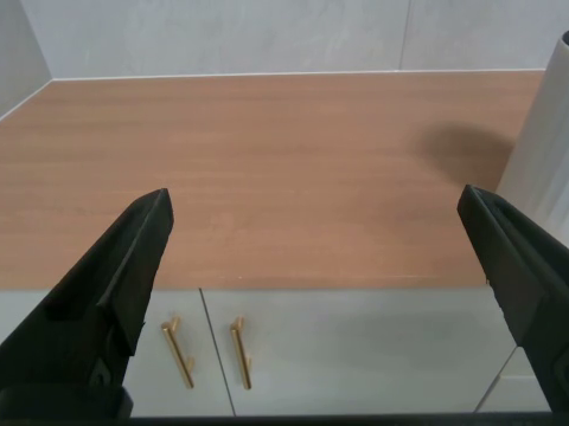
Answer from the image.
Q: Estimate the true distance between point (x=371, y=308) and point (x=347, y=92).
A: Just about 50.4cm.
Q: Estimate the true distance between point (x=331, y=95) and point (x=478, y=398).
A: Just about 62.7cm.
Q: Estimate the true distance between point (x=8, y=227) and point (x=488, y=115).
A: Just about 78.3cm.
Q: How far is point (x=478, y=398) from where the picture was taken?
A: It's 64.0cm away.
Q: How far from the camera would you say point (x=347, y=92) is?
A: Point (x=347, y=92) sits about 80.0cm away.
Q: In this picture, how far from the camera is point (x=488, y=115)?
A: I'd say 70.2cm.
